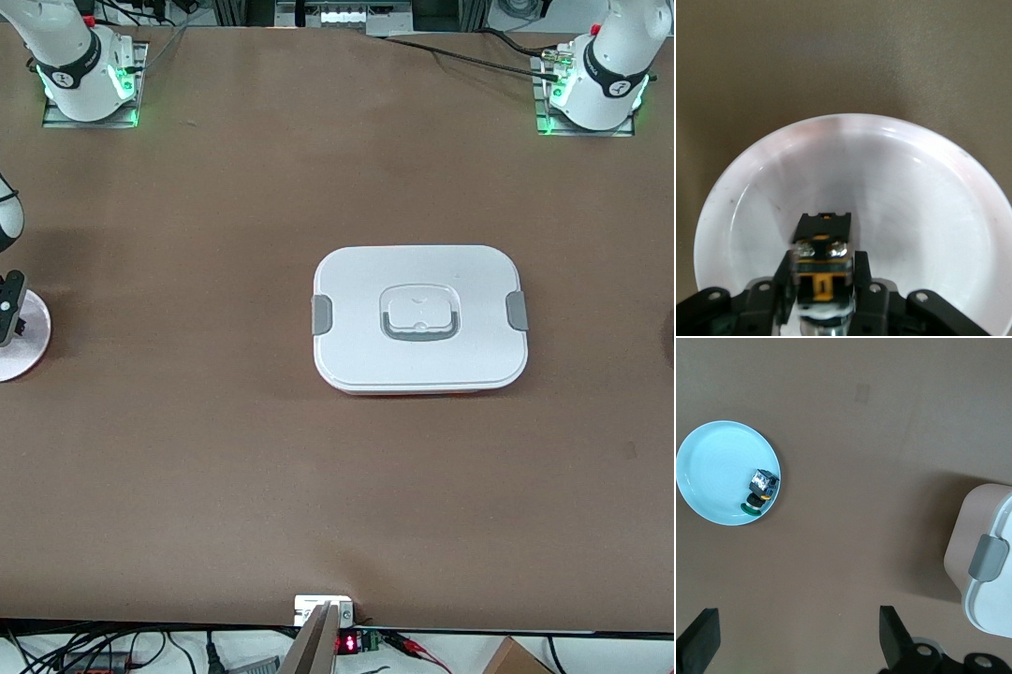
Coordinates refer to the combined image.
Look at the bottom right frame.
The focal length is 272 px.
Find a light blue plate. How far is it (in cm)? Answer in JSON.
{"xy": [711, 471], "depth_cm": 49.0}
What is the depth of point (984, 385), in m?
0.454
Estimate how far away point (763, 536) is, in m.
0.525
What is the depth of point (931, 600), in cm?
56.0
